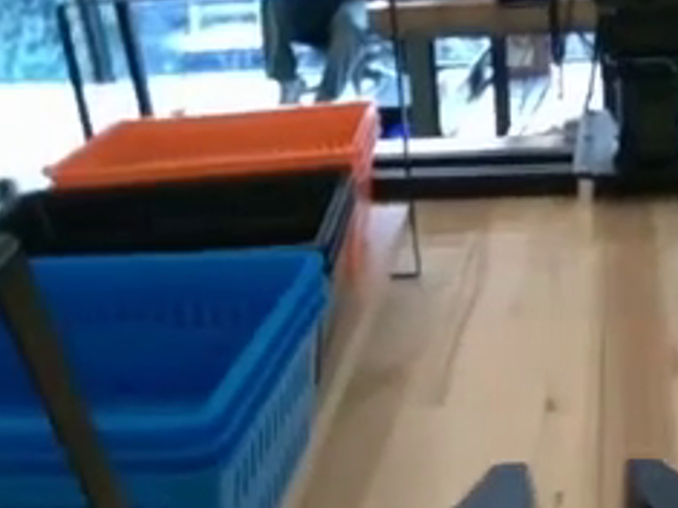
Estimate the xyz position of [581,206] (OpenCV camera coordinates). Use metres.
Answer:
(0.187, -0.037, 0.707)

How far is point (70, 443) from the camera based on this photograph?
0.194 metres

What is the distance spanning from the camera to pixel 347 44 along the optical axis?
3343 millimetres

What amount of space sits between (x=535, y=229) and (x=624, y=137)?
11.7 cm

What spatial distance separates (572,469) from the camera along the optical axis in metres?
0.386

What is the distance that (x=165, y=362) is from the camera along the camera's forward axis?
363 mm

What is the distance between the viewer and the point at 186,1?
382.6 centimetres

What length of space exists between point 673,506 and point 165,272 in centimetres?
28.3

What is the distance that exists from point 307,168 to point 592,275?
0.702 feet

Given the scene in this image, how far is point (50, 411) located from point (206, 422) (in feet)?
0.221

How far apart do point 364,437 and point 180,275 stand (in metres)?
0.135

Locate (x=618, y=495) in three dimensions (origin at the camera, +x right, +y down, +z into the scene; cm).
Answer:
(11.5, 9.9, 36.6)

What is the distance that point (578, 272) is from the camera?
586 millimetres

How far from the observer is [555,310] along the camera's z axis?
0.539m

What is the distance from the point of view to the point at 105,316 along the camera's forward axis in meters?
0.362

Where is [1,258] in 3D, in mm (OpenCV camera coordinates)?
(-59, 1, 178)

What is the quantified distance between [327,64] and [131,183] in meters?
3.013

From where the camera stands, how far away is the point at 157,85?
3.970 meters
